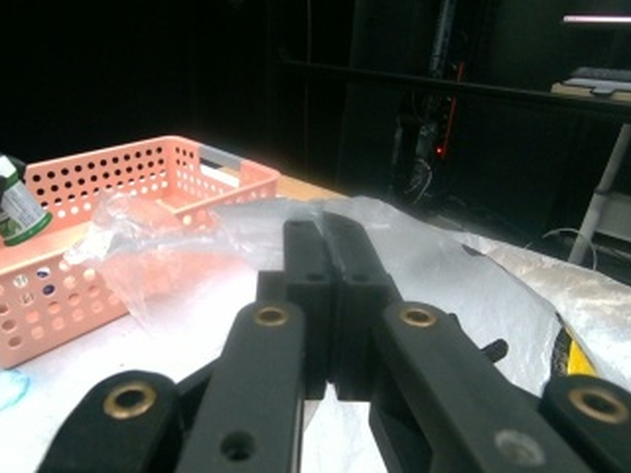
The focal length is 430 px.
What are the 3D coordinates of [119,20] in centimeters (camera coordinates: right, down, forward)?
(-53.8, -59.2, 113.2)

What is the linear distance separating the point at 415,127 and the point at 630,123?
1.097 m

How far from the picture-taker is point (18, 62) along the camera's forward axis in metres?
0.960

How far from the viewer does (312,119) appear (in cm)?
152.5

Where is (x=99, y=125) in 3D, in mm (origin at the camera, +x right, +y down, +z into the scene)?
(-620, -320, 1183)

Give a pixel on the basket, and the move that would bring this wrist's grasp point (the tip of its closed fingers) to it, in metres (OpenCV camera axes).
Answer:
[113,168], offset (-0.247, -0.091, 0.390)

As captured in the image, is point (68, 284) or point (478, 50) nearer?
point (68, 284)

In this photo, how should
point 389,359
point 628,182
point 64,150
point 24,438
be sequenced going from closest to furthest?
point 389,359 < point 24,438 < point 64,150 < point 628,182

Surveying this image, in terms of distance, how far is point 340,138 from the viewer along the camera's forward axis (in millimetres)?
1532

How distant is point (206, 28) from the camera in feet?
4.565

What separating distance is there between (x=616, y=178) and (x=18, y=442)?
1659mm

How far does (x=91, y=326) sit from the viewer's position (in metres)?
0.327

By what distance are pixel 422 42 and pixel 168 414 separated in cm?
205.9

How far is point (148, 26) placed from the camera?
3.976ft

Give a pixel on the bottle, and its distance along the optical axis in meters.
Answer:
[16,202], 0.282 meters

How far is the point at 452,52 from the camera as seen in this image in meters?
1.922

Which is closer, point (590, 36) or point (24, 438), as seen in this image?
point (24, 438)

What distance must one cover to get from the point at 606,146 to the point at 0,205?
1.640 m

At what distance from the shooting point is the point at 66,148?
112.3cm
